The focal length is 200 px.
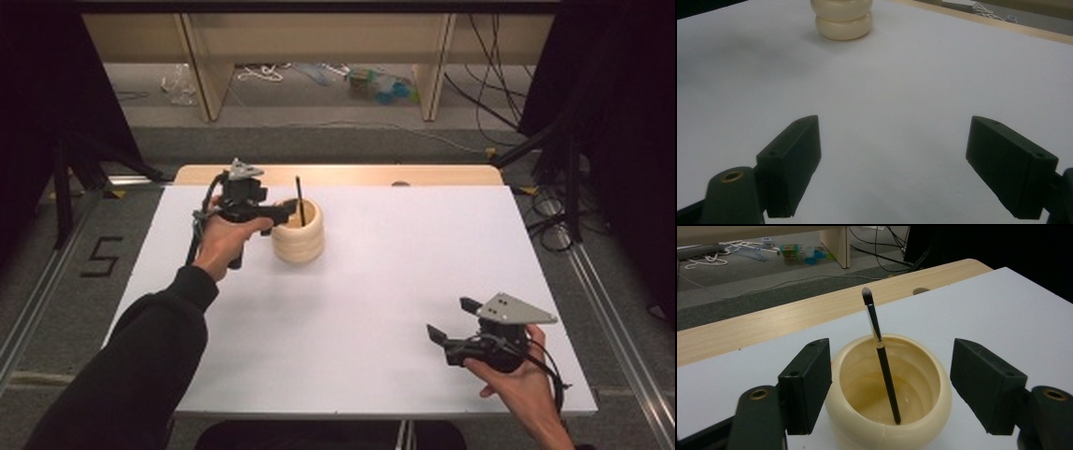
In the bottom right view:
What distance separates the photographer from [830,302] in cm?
39.4

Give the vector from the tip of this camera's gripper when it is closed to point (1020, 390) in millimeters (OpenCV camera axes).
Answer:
(40, 10, -45)

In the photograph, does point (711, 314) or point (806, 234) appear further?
point (806, 234)

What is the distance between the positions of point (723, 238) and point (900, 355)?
1419 mm

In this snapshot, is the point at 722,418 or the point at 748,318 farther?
the point at 748,318

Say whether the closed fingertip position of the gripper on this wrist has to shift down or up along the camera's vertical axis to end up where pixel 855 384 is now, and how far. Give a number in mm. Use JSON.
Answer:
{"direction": "down", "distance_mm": 39}

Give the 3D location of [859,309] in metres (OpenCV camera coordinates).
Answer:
(-0.029, -0.055, 0.387)

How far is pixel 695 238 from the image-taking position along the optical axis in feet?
3.453

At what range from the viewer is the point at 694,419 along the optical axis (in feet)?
0.695

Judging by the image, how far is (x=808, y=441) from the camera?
208 millimetres

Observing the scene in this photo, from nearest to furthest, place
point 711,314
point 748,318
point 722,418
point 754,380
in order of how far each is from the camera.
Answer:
point 722,418
point 754,380
point 748,318
point 711,314

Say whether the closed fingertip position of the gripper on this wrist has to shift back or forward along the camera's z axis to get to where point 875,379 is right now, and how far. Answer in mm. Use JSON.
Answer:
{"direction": "forward", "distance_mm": 101}

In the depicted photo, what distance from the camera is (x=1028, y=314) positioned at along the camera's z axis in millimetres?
388

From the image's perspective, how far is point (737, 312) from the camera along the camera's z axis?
1.275 m

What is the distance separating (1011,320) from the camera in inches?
14.66

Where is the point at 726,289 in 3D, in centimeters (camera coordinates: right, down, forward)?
(-105.5, -35.0, 142.3)

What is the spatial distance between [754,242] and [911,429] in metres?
2.338

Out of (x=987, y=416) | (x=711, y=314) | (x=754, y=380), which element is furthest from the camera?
(x=711, y=314)

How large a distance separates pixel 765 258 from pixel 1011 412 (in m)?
2.063

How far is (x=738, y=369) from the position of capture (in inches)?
10.20

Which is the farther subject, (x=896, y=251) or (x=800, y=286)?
(x=896, y=251)

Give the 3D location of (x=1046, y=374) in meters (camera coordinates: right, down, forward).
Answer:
(0.251, 0.054, 0.294)

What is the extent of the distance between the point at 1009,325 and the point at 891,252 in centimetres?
185.3

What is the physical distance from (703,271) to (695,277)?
81mm

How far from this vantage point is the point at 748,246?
73.23 inches

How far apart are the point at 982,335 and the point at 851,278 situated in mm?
1438

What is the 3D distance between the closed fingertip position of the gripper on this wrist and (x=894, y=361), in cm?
9.5
